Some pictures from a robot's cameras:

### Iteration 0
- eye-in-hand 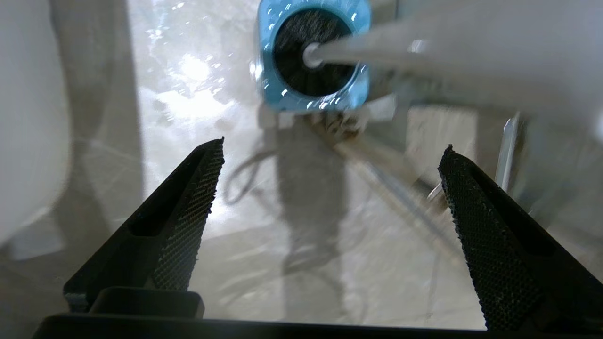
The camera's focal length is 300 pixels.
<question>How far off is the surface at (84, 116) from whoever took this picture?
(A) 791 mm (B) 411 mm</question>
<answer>(B)</answer>
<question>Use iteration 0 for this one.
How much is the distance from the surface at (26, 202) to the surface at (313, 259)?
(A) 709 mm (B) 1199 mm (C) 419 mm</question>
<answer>(C)</answer>

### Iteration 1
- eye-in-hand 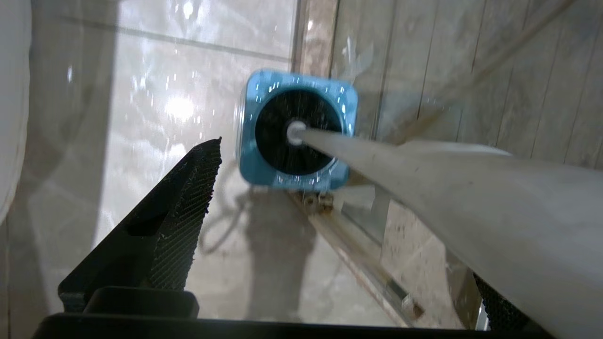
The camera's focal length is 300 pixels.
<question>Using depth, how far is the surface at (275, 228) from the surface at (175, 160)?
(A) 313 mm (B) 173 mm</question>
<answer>(B)</answer>
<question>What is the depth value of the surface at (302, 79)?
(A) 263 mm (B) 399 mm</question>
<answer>(A)</answer>
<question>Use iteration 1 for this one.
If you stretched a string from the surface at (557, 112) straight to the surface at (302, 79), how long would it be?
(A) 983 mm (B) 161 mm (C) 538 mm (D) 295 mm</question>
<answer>(C)</answer>

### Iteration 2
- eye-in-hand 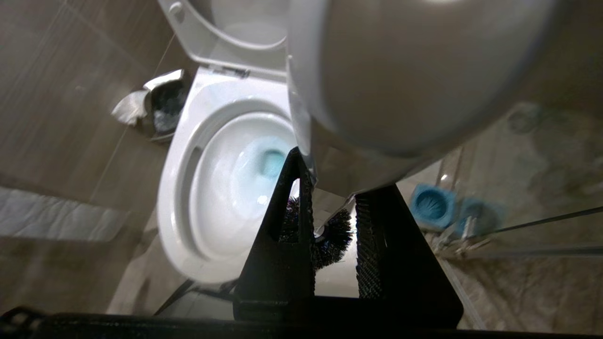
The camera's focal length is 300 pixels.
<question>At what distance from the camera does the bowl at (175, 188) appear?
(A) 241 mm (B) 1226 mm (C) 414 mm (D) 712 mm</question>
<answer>(D)</answer>
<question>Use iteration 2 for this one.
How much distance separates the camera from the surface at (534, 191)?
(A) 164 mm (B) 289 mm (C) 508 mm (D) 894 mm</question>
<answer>(D)</answer>
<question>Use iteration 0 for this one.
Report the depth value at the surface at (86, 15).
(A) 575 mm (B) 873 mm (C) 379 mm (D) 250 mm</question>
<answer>(C)</answer>
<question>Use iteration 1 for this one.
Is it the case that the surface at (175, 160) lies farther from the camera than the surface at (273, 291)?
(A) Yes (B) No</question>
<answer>(B)</answer>
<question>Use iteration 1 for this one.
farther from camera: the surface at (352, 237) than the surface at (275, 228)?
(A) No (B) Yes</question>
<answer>(A)</answer>
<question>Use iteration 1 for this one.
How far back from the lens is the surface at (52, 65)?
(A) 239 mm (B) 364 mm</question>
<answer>(B)</answer>
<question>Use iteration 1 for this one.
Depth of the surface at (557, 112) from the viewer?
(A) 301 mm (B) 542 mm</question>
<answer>(B)</answer>
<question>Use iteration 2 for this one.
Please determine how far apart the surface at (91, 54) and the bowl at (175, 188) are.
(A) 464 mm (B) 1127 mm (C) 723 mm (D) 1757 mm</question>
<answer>(A)</answer>
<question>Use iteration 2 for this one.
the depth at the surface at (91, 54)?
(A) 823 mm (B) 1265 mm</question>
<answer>(A)</answer>
